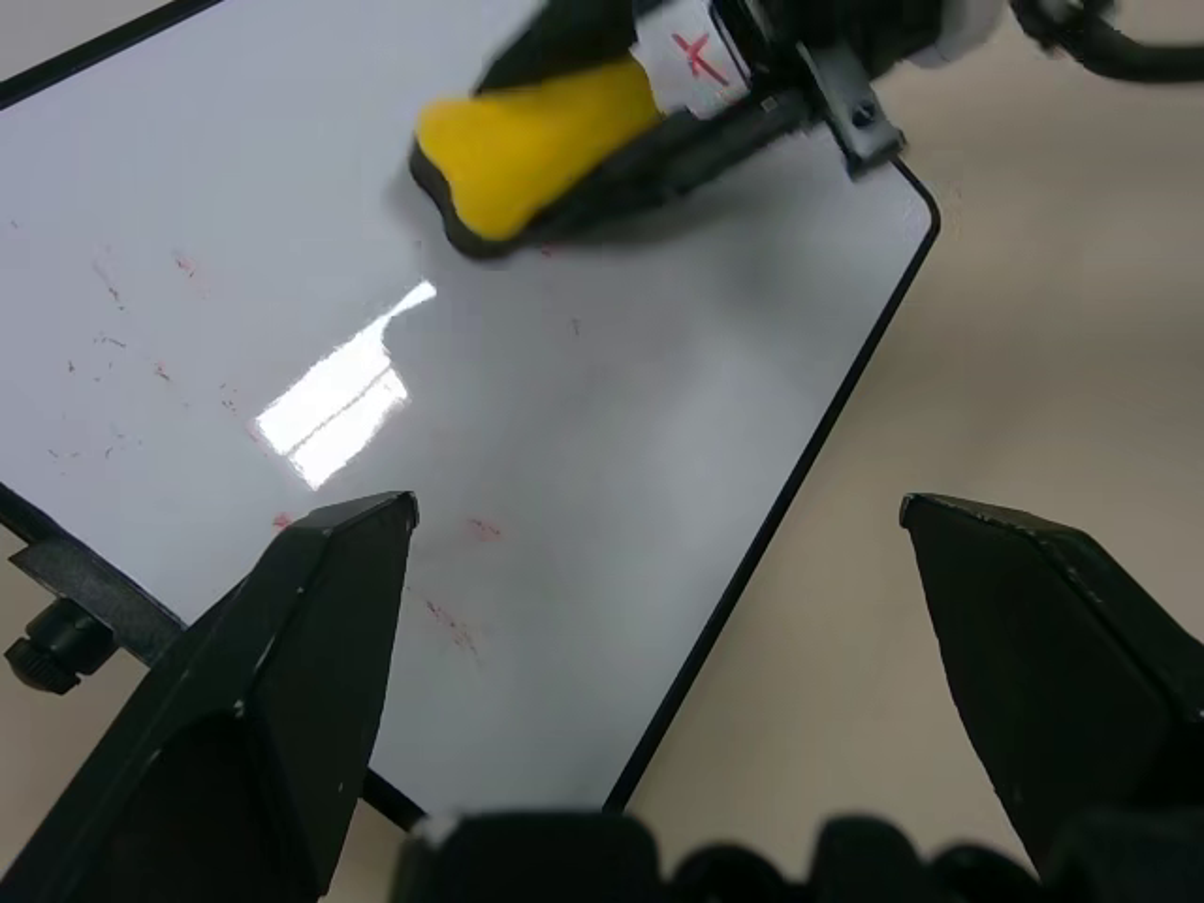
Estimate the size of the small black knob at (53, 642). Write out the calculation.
Real size ≈ 1.2 cm
Endpoints: (32, 619), (83, 674)
Size in pixels = √((83 − 32)² + (674 − 619)²) = 75 px
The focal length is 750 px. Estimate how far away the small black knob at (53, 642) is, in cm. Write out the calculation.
Depth = focal length × real size ÷ size in pixels = 750 × 1.2 ÷ 75 = 12.0 cm
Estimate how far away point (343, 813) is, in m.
0.074
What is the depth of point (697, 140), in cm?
18.0
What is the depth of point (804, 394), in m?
0.218
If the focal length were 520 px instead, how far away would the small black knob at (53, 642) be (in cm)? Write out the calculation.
Depth = focal length × real size ÷ size in pixels = 520 × 1.2 ÷ 75 = 8.3 cm
